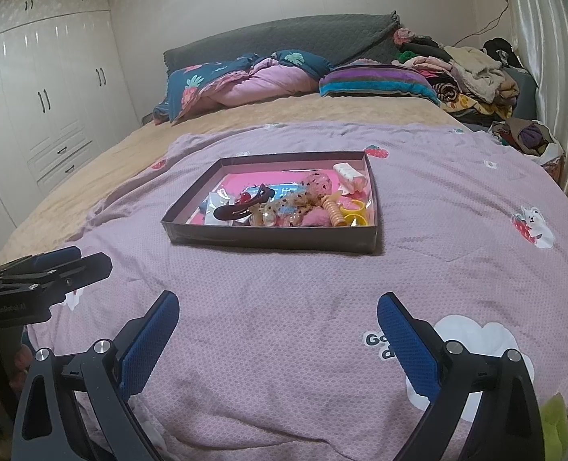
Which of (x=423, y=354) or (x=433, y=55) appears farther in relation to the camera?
(x=433, y=55)

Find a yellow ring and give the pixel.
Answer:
(355, 208)

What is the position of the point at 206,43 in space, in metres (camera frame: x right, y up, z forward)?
(-0.702, 1.720, 1.716)

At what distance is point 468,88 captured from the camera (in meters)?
1.096

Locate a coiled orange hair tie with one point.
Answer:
(335,213)

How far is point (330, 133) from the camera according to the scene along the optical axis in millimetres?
622

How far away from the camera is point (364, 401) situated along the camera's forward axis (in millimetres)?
159

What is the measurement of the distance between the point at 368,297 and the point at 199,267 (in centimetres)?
21.0

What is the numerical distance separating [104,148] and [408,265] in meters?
2.818

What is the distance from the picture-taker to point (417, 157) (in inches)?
17.75

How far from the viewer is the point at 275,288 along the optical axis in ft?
0.872

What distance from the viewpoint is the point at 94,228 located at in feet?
1.455

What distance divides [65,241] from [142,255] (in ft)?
0.964

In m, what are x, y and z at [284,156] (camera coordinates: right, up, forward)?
(0.001, 0.147, 0.477)

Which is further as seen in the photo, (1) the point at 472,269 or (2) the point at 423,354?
(1) the point at 472,269

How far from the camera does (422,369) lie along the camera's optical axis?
6.6 cm

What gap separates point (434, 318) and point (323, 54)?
82.71 inches

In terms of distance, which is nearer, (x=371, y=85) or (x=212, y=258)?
(x=212, y=258)

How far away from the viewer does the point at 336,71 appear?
1112 mm
